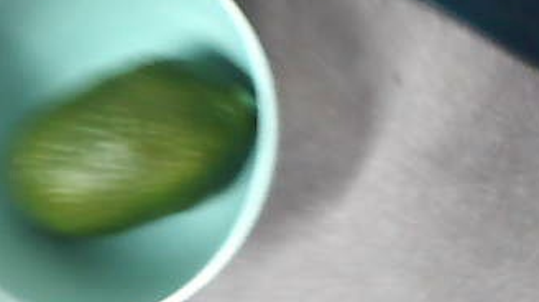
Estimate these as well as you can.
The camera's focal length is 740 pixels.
Operator: Is the avocado at (130, 145) less than 9.3 cm wide? Reply YES or NO.
Robot: YES
Operator: Hey, the place where the avocado at (130, 145) is: how would the teal bowl at (61, 28) have to move to get there, in the camera's left/right, up/down and forward/back? Give it in centimetres. Use signs: + is right and up and forward.
Robot: 2.9, -4.2, -3.0
